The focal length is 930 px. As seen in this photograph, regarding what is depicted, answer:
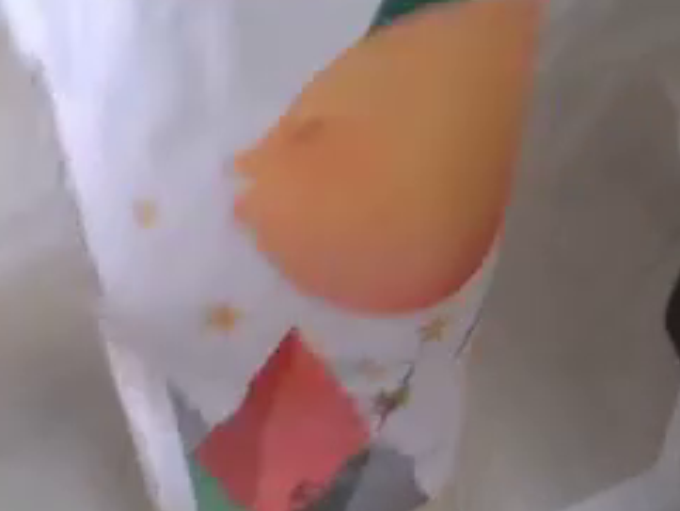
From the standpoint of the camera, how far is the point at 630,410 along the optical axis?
0.639 ft

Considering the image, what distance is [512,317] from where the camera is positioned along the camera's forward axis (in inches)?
8.06

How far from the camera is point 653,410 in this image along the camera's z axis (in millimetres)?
195

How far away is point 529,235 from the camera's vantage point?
0.692 feet

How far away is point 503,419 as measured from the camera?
19.3cm

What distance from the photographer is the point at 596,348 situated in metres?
0.202

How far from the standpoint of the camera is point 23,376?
0.530 ft

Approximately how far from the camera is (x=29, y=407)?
0.545ft
